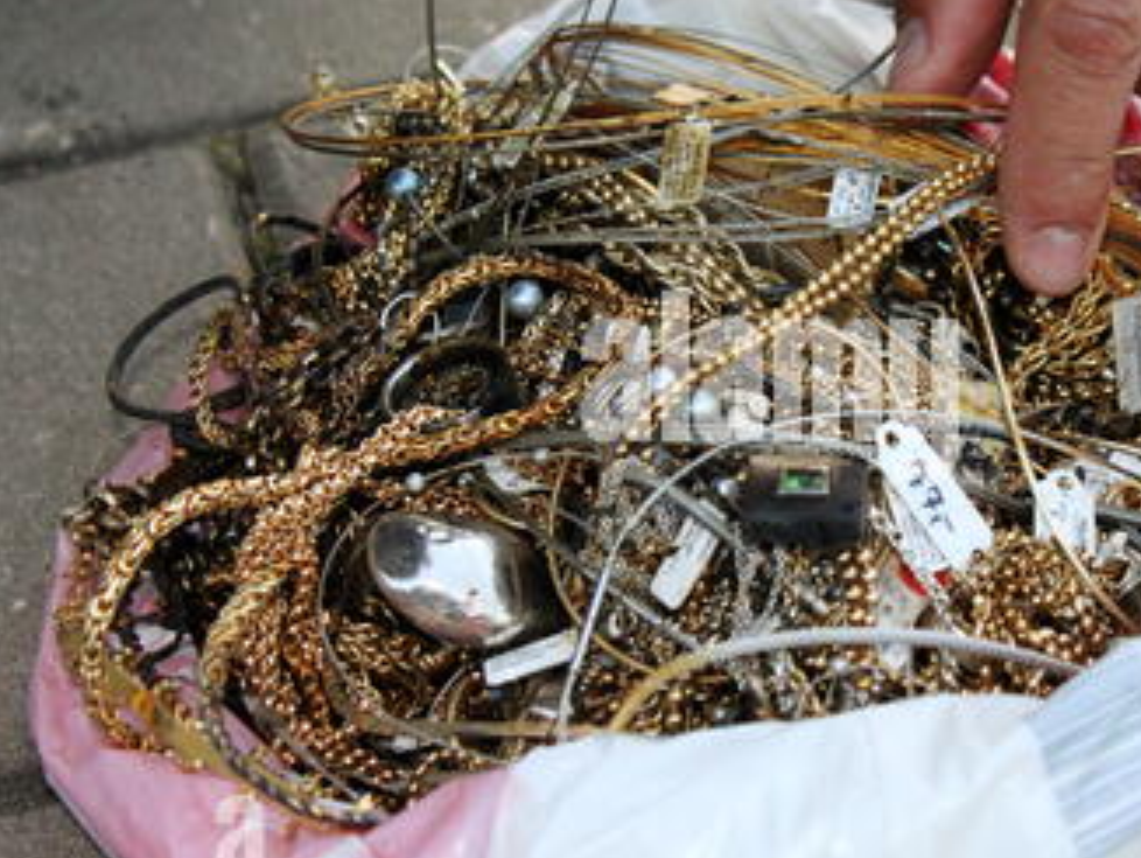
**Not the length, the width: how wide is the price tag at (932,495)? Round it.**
about 1 cm

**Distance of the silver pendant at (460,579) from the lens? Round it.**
about 38 cm

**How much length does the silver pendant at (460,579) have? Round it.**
about 3 cm

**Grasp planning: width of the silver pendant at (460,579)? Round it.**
about 2 cm

